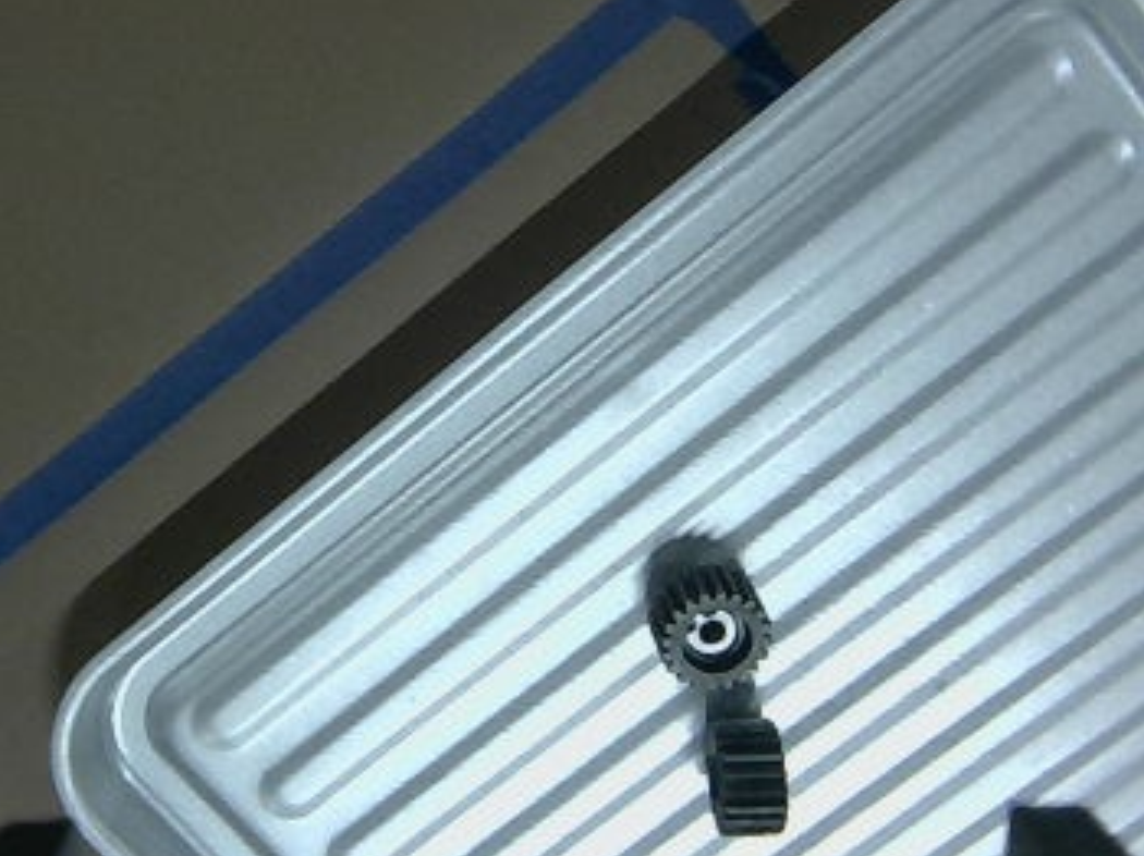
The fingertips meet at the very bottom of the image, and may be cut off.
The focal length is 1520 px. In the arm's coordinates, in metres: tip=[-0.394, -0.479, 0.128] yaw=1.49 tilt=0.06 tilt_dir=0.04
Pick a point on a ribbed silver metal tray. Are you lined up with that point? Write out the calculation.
Ribbed silver metal tray: pixel (1044, 354)
Spot straight below the gripper: (479, 486)
Gap right in the image ≈ 0.105 m
Gap up in the image ≈ 0.024 m
Image right, in the arm's axes = (cos(yaw), sin(yaw)) = (cos(1.49), sin(1.49)) = (0.081, 0.997)
Image up, in the arm's axes = (-sin(yaw), cos(yaw)) = (-0.997, 0.081)
Move = gap right × image right + gap up × image up = 0.105 × (0.081, 0.997) + 0.024 × (-0.997, 0.081) = (-0.015, 0.107) m
New position = tip + move = (-0.394, -0.479) + (-0.015, 0.107) = (-0.409, -0.372) m
Distance to move = √((-0.015)² + 0.107²) = 0.108 m
Lined up (within 0.02 m)? 0.108 ≥ 0.02, so no
